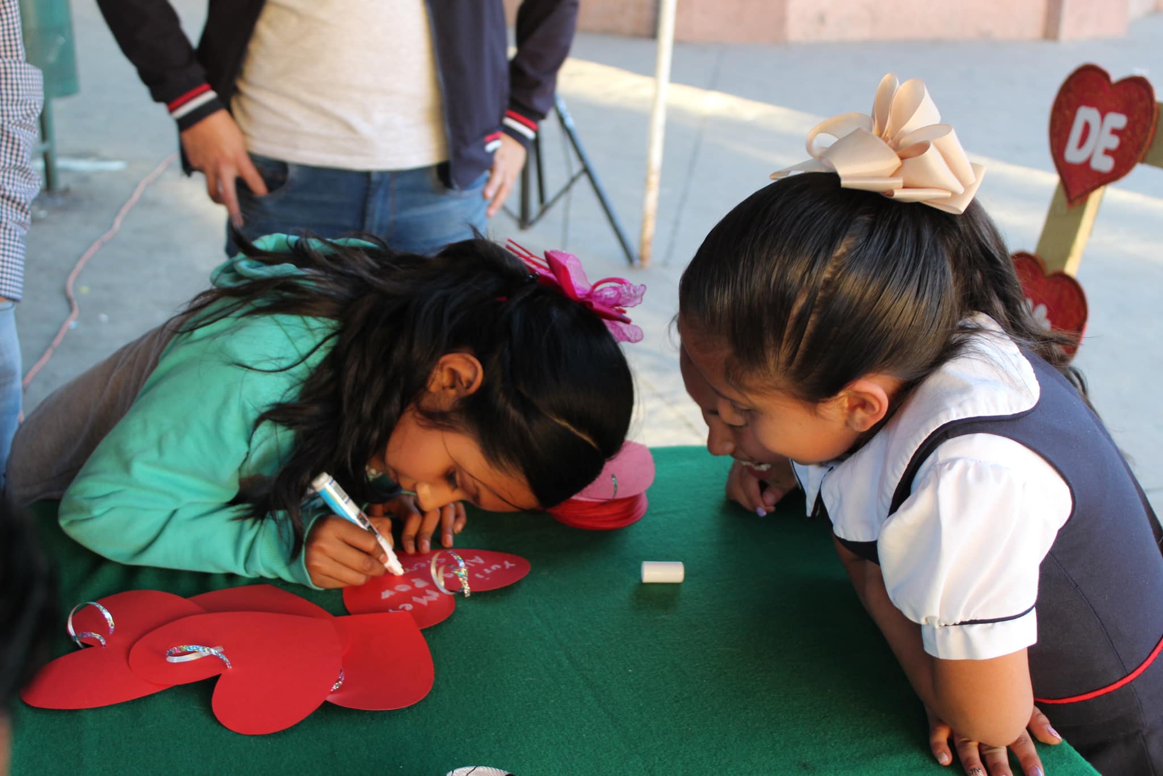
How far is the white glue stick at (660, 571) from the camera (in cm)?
122.8
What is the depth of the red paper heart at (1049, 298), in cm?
181.6
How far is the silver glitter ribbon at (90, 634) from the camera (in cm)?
101.0
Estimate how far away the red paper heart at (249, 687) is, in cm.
98.6
